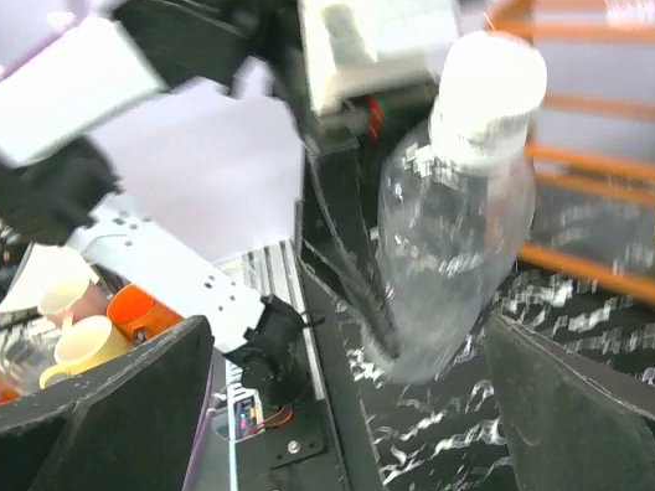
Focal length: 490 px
### How far from the point at (x=498, y=200) is the point at (x=341, y=132)? In inches, please.
3.2 inches

### In terms of distance to the camera, which is greater: the point at (x=25, y=114) or the point at (x=462, y=180)?
the point at (x=25, y=114)

### If I drew a straight line from the point at (x=25, y=114) to the point at (x=444, y=106), how long would it be? In inches, please.
13.3 inches

### Compute the depth of the point at (x=498, y=200) in camera coordinates. In inches, please.
6.6 inches

